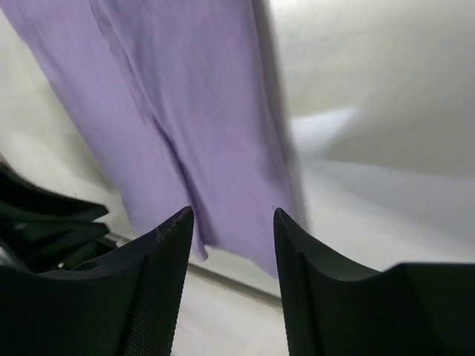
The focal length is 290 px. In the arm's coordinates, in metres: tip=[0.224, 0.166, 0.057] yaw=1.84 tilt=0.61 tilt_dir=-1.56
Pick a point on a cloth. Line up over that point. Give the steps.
Cloth: at (157, 79)
Going straight down, the gripper lands at: (278, 165)
Gap right in the picture ~ -0.093 m
Gap up in the picture ~ 0.034 m
Picture right, in the arm's axes = (cos(yaw), sin(yaw)) = (cos(1.84), sin(1.84)) = (-0.266, 0.964)
Picture up, in the arm's axes = (-sin(yaw), cos(yaw)) = (-0.964, -0.266)
Move = gap right * picture right + gap up * picture up = -0.093 * (-0.266, 0.964) + 0.034 * (-0.964, -0.266) = (-0.008, -0.099) m
New position = tip + move = (0.224, 0.166) + (-0.008, -0.099) = (0.216, 0.067) m
Length of the move = sqrt((-0.008)**2 + (-0.099)**2) = 0.099 m
Lined up before moving (within 0.02 m)? 0.099 >= 0.02, so no
